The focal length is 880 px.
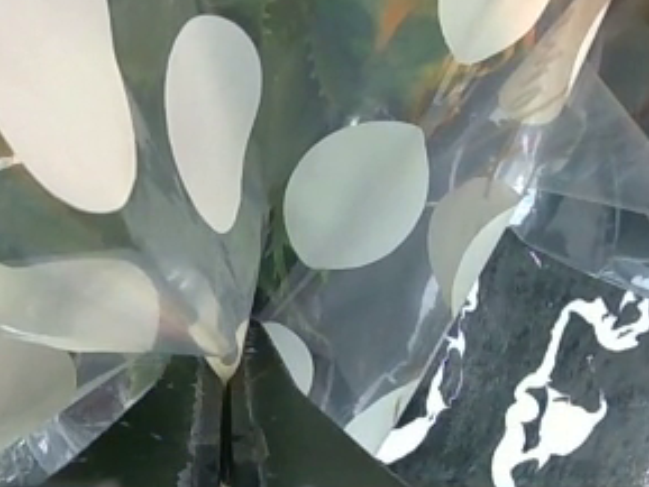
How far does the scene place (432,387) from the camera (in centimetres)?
23.3

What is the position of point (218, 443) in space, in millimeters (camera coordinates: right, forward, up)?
(-12, 99, -23)

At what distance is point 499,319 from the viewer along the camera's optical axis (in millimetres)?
232

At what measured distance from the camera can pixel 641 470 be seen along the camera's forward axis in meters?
0.234

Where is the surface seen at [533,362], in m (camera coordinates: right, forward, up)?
(0.053, 0.233, -0.030)

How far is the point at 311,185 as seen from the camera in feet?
0.487

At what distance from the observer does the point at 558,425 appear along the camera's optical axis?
23.4 cm

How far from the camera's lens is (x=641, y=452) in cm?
23.4

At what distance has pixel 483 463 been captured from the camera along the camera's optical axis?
234 millimetres

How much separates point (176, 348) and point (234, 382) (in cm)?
2.0

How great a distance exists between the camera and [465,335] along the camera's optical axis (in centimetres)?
23.2

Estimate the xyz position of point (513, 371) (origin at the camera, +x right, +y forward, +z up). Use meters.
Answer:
(0.048, 0.233, -0.033)

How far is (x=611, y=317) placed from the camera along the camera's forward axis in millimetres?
232

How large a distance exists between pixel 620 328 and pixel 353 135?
0.381ft
